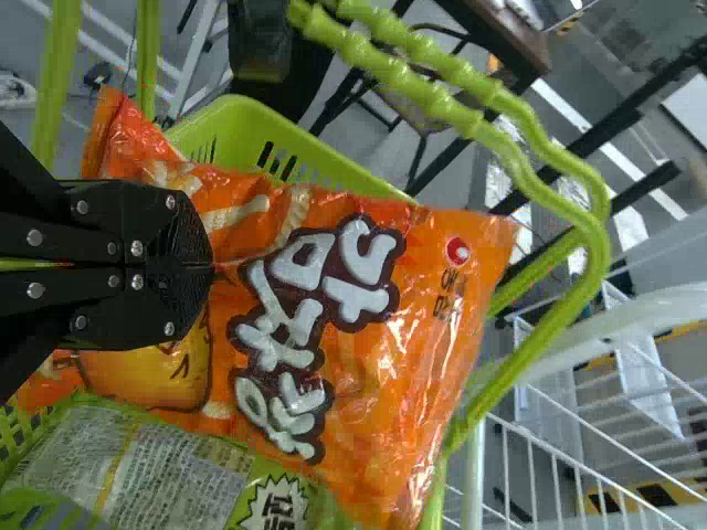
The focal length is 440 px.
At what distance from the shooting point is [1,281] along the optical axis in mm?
89

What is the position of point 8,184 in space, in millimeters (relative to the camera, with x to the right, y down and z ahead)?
(-81, -18, 99)

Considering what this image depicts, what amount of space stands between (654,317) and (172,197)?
232mm

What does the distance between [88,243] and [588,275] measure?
184mm

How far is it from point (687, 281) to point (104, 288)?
85.43 inches

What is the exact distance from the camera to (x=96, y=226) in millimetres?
119

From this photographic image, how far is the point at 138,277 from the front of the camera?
0.428ft

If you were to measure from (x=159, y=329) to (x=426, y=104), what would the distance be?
121 millimetres

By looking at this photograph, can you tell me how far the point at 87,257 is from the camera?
0.371 feet

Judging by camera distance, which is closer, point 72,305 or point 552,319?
point 72,305

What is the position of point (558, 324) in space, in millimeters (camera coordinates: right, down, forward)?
(94, 29, 203)

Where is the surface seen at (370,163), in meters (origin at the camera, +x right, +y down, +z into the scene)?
(0.058, -0.471, 2.080)

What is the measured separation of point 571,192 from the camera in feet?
11.03

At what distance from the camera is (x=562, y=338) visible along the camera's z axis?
10.09 inches

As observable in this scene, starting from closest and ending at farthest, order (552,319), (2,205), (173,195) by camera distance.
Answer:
(2,205)
(173,195)
(552,319)

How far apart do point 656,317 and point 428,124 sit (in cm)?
155.8

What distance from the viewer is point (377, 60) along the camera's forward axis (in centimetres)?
15.6

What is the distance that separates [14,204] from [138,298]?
0.132 ft

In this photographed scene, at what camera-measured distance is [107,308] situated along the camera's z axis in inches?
4.75

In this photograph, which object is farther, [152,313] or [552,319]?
[552,319]

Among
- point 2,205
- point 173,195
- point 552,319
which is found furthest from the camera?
point 552,319

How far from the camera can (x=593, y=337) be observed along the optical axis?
0.24 m
